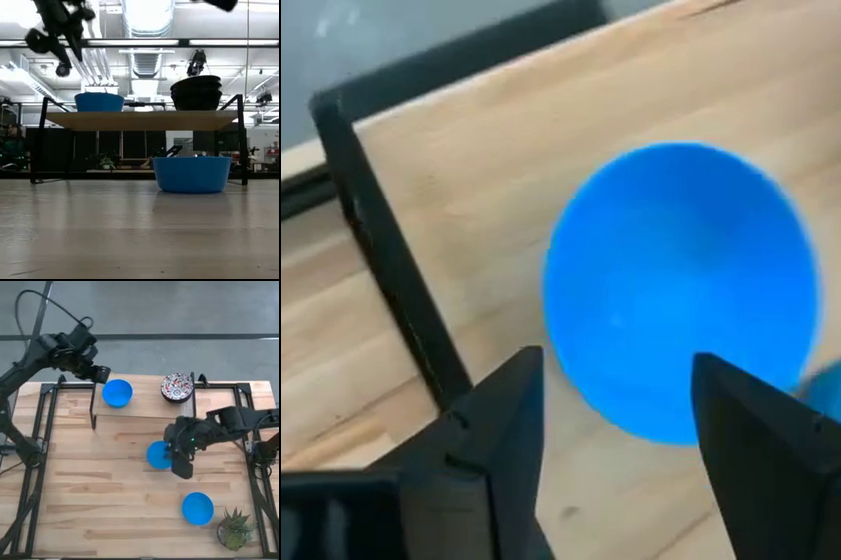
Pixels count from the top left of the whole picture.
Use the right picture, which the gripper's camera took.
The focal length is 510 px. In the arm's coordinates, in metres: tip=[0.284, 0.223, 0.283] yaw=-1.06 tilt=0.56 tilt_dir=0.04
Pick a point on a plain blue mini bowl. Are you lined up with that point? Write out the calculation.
Plain blue mini bowl: pixel (683, 288)
Spot straight below the gripper: (528, 365)
Gap right in the picture ~ 0.069 m
Gap up in the picture ~ 0.035 m
Picture right, in the arm's axes = (cos(yaw), sin(yaw)) = (cos(-1.06), sin(-1.06)) = (0.489, -0.872)
Picture up, in the arm's axes = (-sin(yaw), cos(yaw)) = (0.872, 0.489)
Move = gap right * picture right + gap up * picture up = 0.069 * (0.489, -0.872) + 0.035 * (0.872, 0.489) = (0.064, -0.043) m
Target = tip + move = (0.284, 0.223) + (0.064, -0.043) = (0.348, 0.180) m
Distance to move = sqrt(0.064**2 + (-0.043)**2) = 0.077 m
Lined up (within 0.02 m)? 0.077 >= 0.02, so no
